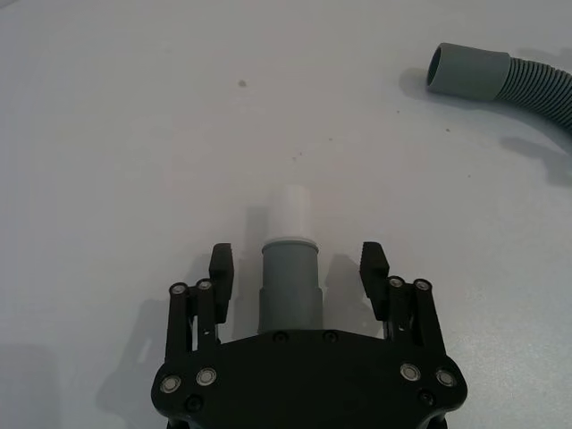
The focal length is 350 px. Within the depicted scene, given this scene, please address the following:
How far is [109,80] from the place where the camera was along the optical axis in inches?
8.32

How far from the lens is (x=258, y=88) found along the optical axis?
23.0 cm

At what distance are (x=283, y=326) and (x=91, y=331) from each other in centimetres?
8.2

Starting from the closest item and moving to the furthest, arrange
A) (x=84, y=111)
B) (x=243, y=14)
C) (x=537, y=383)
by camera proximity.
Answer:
(x=537, y=383), (x=84, y=111), (x=243, y=14)

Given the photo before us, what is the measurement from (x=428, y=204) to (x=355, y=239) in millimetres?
53

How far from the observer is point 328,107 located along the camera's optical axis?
0.23 m

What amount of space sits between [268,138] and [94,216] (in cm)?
10.4

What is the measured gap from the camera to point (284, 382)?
0.09 meters

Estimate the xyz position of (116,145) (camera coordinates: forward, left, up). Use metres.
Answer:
(0.191, 0.092, 0.039)

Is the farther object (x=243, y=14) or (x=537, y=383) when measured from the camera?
(x=243, y=14)

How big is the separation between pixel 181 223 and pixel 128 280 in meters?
0.04

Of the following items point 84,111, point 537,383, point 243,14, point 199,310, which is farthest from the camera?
point 243,14

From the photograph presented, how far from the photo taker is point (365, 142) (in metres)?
0.22

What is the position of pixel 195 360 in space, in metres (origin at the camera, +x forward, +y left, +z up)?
(0.102, 0.026, -0.042)

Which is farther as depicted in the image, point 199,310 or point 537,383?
point 537,383

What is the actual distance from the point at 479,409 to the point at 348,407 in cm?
10.5

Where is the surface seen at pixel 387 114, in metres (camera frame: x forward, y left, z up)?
(0.238, -0.069, 0.069)

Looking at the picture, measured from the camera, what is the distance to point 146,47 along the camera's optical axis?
23.0 centimetres

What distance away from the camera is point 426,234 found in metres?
0.19

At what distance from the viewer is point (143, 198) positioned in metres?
0.18

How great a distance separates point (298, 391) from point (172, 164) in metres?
0.14

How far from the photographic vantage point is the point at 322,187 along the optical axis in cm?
20.1

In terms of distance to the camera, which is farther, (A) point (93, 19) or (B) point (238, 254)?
(A) point (93, 19)
